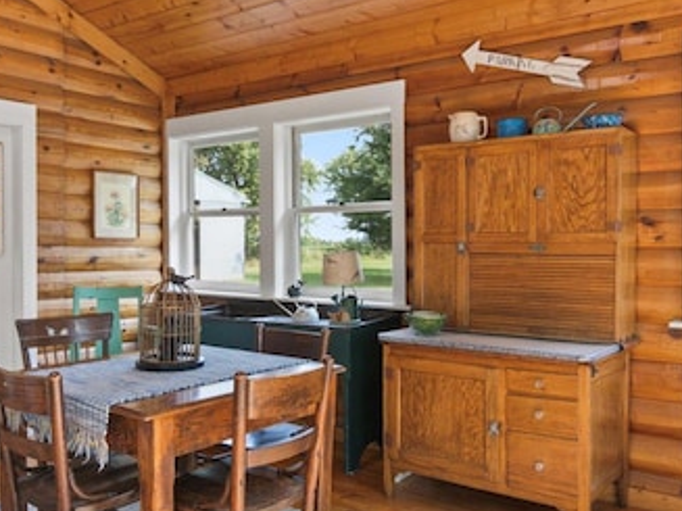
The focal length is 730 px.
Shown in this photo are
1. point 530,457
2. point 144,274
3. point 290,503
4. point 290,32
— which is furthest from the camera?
point 144,274

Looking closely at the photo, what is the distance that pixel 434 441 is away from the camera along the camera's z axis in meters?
3.49

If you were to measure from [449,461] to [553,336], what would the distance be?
0.77 metres

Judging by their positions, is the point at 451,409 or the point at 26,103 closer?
the point at 451,409

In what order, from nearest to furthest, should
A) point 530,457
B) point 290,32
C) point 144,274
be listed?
point 530,457 → point 290,32 → point 144,274

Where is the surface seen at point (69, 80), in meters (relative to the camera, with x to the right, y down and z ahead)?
(-1.84, -1.19, 4.94)

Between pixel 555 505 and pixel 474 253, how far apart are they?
4.08 feet

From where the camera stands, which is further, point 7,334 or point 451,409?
point 7,334

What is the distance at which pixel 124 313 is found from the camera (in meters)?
5.23

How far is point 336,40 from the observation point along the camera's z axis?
4.50 m

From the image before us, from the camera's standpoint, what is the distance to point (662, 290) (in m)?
3.46

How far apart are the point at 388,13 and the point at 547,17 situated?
2.99 ft

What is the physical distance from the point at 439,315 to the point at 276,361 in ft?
3.60

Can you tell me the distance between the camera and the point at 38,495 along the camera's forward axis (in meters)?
2.35

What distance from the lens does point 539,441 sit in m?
3.17

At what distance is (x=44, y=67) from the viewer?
4.79 meters

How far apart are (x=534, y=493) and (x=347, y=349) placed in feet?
4.08

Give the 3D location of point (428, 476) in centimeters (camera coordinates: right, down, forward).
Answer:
(43, 109, 359)

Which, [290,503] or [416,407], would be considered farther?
[416,407]

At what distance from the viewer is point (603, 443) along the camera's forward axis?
325 centimetres

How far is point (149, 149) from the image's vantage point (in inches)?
216

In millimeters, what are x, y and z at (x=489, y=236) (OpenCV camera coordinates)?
(736, -93, 3630)

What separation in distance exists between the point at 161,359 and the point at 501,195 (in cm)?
182
